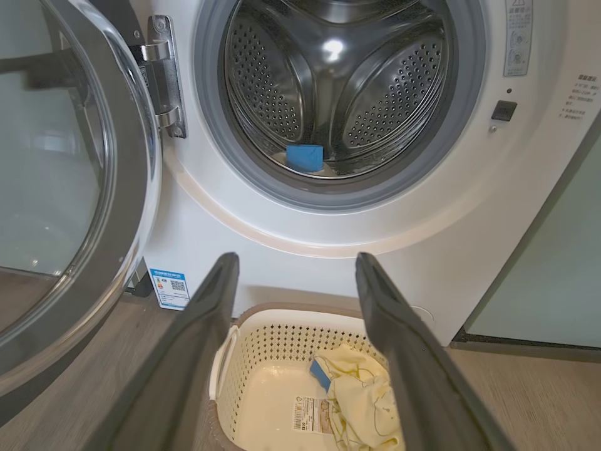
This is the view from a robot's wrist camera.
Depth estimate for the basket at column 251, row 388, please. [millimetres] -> about 544 millimeters
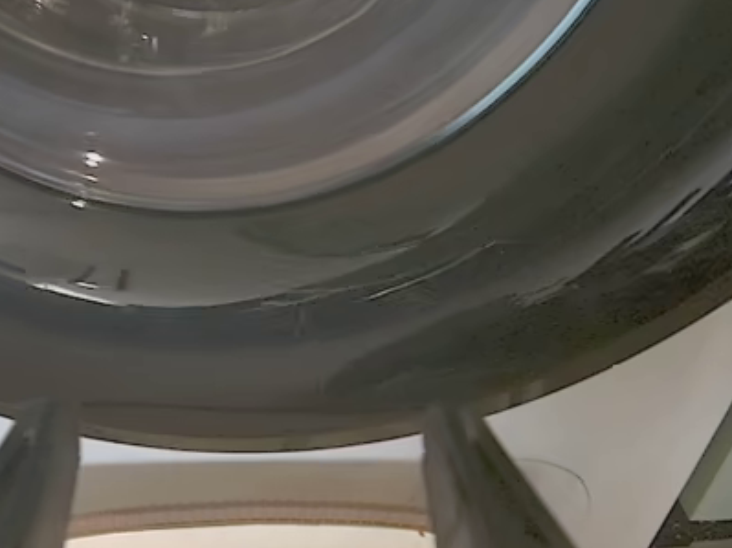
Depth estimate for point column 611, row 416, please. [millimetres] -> about 495 millimeters
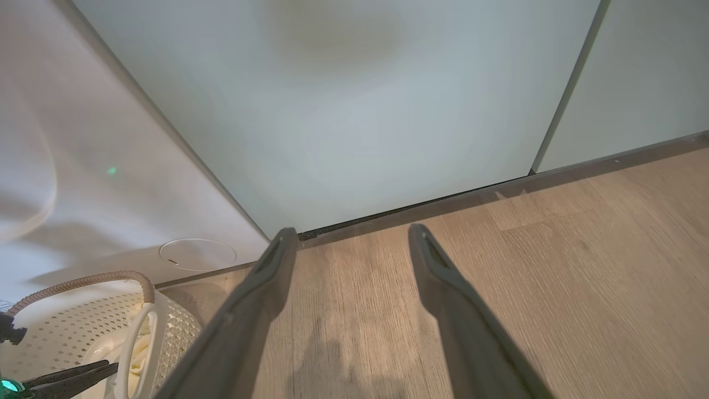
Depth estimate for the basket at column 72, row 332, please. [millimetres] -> about 419 millimeters
